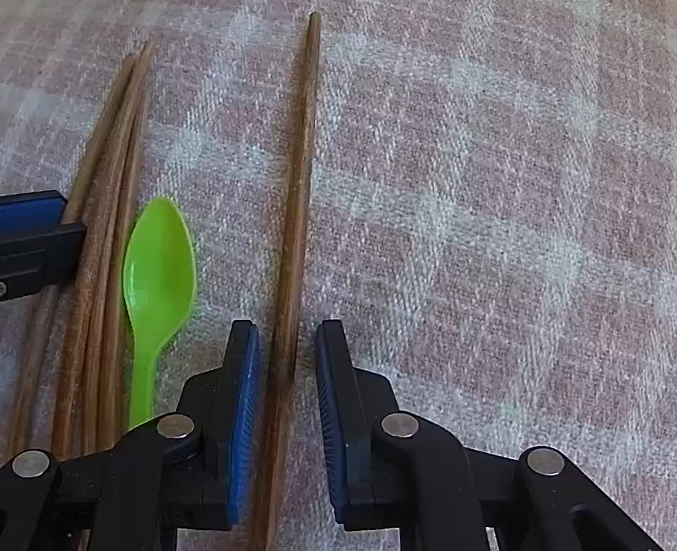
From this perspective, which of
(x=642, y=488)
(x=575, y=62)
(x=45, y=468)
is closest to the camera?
(x=45, y=468)

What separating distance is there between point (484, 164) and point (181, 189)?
92mm

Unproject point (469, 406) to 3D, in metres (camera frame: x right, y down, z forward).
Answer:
(0.036, 0.036, 0.122)

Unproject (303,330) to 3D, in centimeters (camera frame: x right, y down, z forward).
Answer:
(-0.9, 1.5, 12.9)

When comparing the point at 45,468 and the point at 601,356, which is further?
the point at 601,356

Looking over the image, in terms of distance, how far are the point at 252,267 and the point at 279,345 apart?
2.3 cm

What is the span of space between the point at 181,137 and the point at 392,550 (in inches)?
5.55

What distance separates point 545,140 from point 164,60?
13.1 centimetres

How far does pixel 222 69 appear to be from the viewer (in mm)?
145

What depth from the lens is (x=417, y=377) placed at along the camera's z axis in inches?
4.92

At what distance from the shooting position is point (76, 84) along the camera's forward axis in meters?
0.150

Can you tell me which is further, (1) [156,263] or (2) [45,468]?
(1) [156,263]

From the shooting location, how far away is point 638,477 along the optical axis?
0.113 meters

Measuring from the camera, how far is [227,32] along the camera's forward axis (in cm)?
14.7

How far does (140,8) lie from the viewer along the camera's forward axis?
15.3cm

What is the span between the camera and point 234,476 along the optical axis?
0.241 feet

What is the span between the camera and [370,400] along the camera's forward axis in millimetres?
93

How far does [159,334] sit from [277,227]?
0.046m

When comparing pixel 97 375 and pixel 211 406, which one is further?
pixel 97 375

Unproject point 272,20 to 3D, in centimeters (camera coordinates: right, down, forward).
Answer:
(-2.2, -8.8, 14.7)

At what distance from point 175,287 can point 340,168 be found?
0.192 feet

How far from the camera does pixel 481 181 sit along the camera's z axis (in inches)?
5.18

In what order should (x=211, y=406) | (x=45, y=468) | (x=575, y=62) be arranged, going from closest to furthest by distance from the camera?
(x=45, y=468) → (x=211, y=406) → (x=575, y=62)
